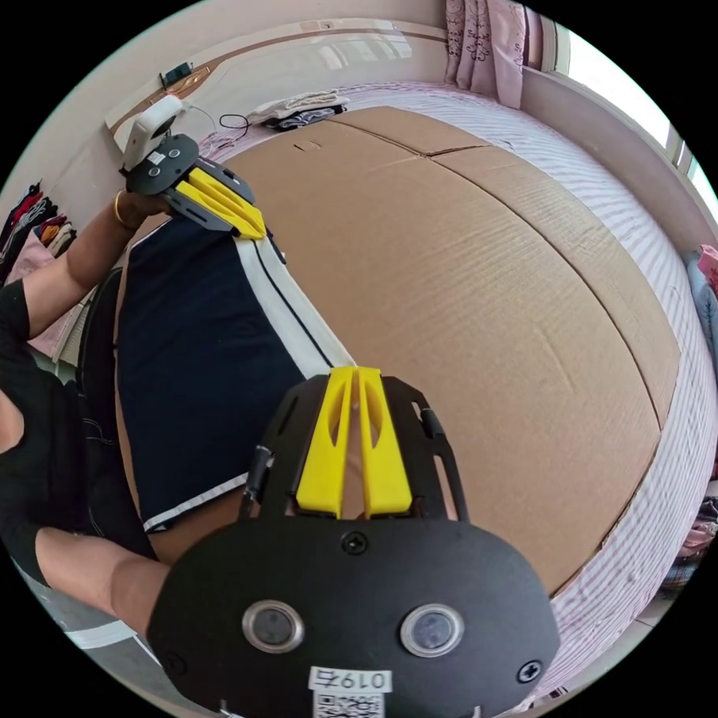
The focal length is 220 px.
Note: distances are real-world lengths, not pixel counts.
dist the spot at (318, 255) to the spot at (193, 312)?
35.5 cm
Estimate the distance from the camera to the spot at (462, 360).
39.3 cm
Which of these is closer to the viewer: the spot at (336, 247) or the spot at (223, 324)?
The spot at (223, 324)
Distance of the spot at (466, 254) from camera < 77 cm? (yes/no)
Yes
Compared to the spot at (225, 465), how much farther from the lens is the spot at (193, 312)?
12.3 cm
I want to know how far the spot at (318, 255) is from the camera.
51.8 cm
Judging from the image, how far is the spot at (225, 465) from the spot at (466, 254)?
70.4 cm
